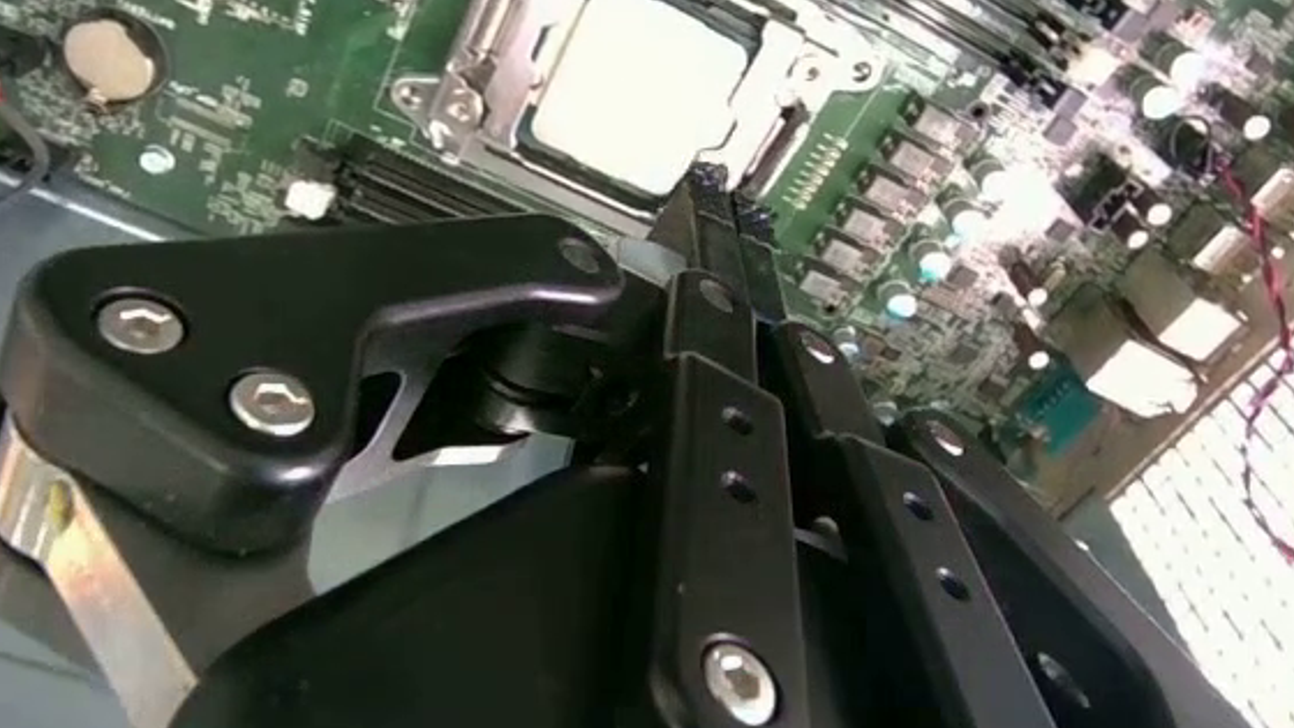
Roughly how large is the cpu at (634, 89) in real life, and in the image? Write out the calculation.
True span ≈ 4.3 cm
Endpoints: (562, 53), (725, 135)
Span in the image = √((725 - 562)² + (135 - 53)²) = 182 px
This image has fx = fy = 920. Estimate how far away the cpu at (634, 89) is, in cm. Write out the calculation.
Distance from the camera = focal length × true span / span in the image = 920 × 4.3 / 182 = 21.7 cm
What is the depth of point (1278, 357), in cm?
22.0
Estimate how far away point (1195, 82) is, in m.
0.219
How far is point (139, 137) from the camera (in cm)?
23.0
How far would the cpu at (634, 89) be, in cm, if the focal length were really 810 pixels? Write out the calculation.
Distance from the camera = focal length × true span / span in the image = 810 × 4.3 / 182 = 19.1 cm
